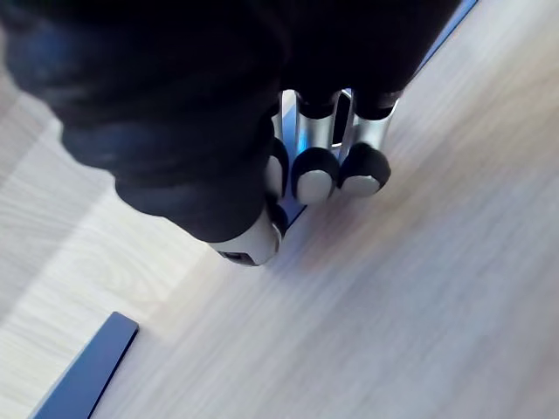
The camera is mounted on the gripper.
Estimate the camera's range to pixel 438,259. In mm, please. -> 75 millimetres.
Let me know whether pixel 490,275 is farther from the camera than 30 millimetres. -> Yes.
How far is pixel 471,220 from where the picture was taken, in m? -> 0.074 metres.
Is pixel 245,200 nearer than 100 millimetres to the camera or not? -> Yes.
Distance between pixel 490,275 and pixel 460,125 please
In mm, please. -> 70 millimetres.
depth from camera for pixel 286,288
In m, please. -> 0.131 metres.
